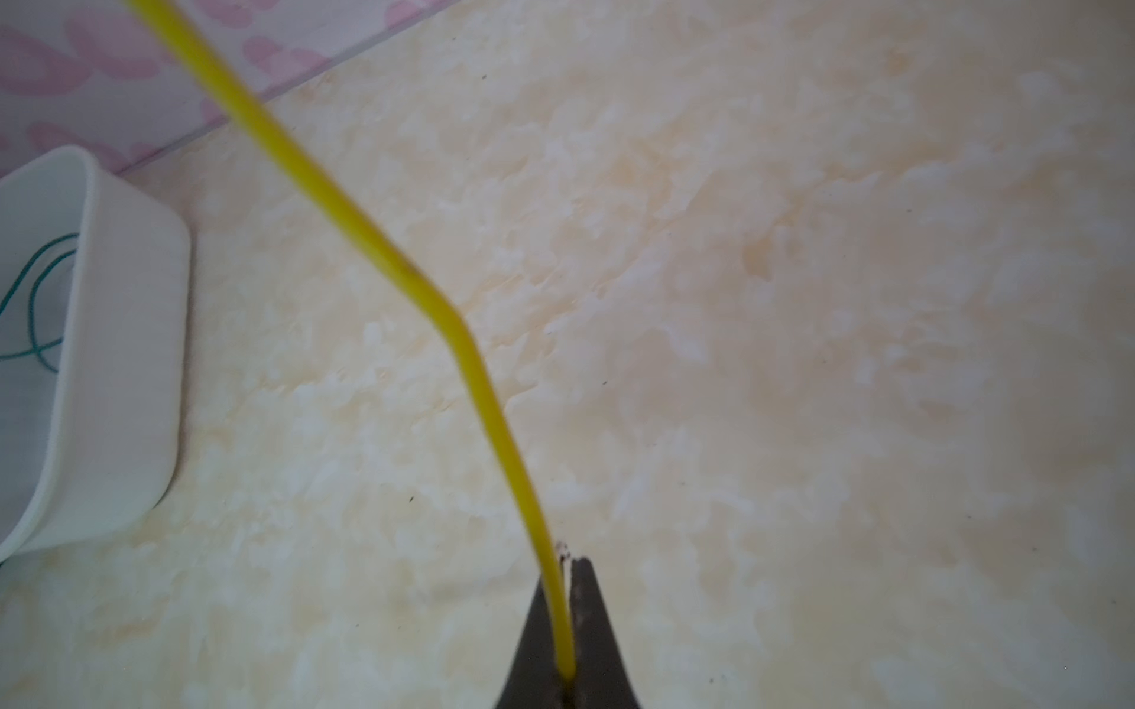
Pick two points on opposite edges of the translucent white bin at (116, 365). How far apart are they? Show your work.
Actual span ≈ 21.7 cm
Opposite edges: (95, 159), (95, 534)
Span in pixels = 534 - 159 = 375 px
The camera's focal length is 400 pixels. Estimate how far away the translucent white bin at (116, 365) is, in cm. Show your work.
Distance = focal length · actual span / span in pixels = 400 · 21.7 / 375 = 23.1 cm
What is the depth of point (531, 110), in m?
0.249
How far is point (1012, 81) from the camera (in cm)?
18.1
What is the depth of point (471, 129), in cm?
26.0
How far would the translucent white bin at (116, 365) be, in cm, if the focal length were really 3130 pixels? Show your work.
Distance = focal length · actual span / span in pixels = 3130 · 21.7 / 375 = 181.1 cm
